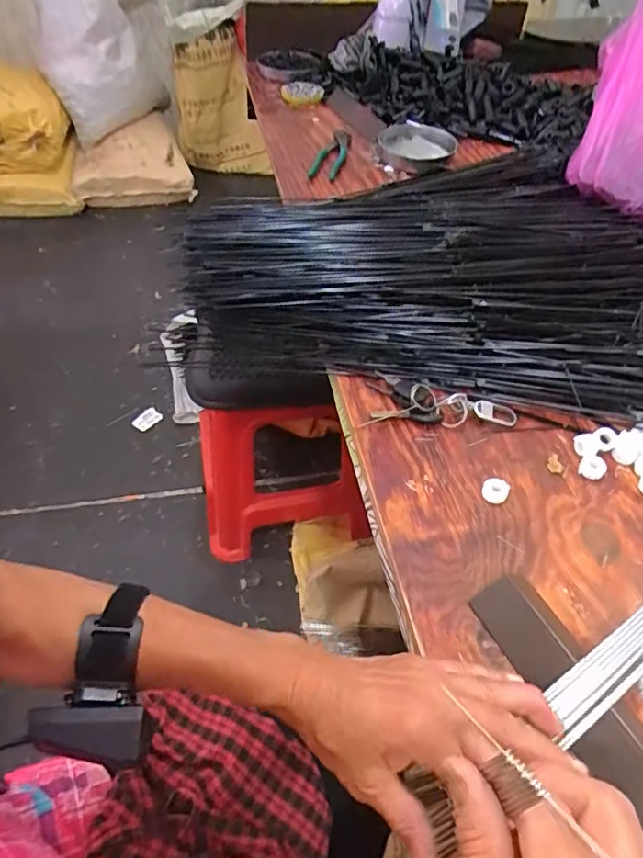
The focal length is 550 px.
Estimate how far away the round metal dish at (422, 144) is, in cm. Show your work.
Endpoints: (379, 136), (456, 150)
Real span ~ 13.5 cm
Apparent span = sqrt((456 - 379)**2 + (150 - 136)**2) = 78 px
Distance = focal length * real span / apparent span = 550 * 13.5 / 78 = 95.2 cm
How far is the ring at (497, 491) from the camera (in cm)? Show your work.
Endpoints: (480, 491), (510, 491)
Real span ~ 2.6 cm
Apparent span = 510 - 480 = 30 px
Distance = focal length * real span / apparent span = 550 * 2.6 / 30 = 47.7 cm
